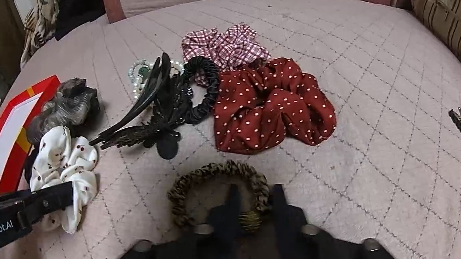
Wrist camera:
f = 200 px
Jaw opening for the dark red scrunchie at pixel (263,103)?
Around 8.1 centimetres.

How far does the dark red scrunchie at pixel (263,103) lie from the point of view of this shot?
Around 14.6 centimetres.

